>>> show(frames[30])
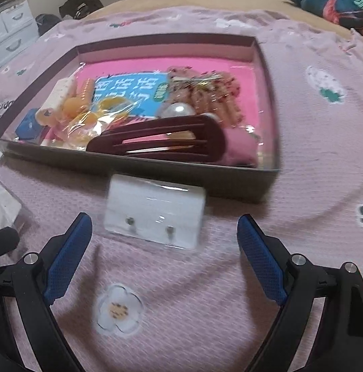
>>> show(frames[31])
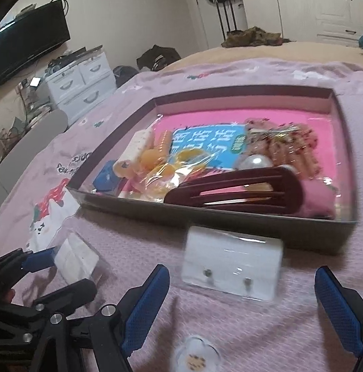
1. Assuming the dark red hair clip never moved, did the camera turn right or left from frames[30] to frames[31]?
Left.
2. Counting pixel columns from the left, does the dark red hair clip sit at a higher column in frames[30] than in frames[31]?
No.
